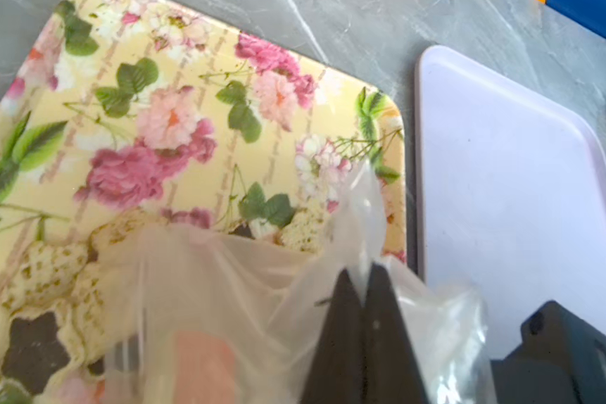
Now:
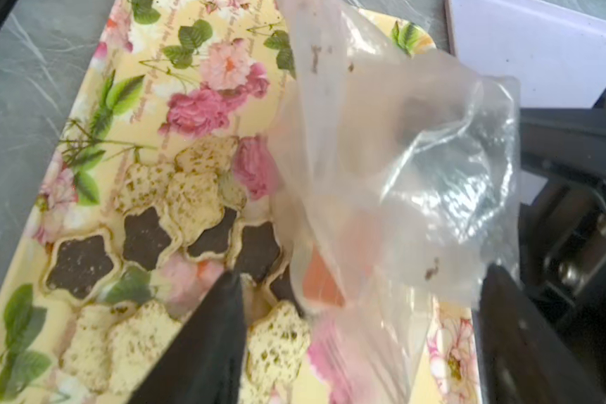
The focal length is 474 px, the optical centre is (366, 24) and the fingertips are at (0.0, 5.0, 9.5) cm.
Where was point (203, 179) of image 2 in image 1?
[121, 272]
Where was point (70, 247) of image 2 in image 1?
out of view
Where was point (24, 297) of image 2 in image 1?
out of view
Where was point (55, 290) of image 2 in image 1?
out of view
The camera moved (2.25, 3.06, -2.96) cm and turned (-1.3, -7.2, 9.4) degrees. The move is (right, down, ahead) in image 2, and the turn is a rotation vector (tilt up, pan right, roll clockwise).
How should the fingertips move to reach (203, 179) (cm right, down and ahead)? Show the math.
Match in image 1: (121, 272)
Lens distortion: small
Without the rotation = (121, 272) rotated by (1.3, 7.2, -9.4) degrees = (234, 277)
Shift in y = 277 - 179 = 98 px
Pixels from centre = 277 - 24 = 253 px
Depth = (focal length * move down - pixels from centre * move ahead) / shift = (474 * 3.06 - 253 * (-2.96)) / 98 = (1450.44 - (-748.88)) / 98 = 2199.32 / 98 = 22.4 cm
Right of the camera: about -7.7 cm
Down from the camera: about 6.8 cm
From the fingertips = (right, down, depth) - fingertips = (-7.7, 6.8, 22.4) - (0.0, 5.0, 9.5) = (-7.7, 1.8, 12.9) cm
Between the fingers? no
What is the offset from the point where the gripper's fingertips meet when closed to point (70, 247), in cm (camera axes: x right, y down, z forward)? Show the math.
Match in image 1: out of view, so can't triangulate
Depth: about 20.8 cm
Right of the camera: about -13.0 cm
Down from the camera: about 9.2 cm
From the fingertips = (right, down, depth) - fingertips = (-13.0, 9.2, 20.8) - (0.0, 5.0, 9.5) = (-13.0, 4.2, 11.3) cm
Between the fingers? no
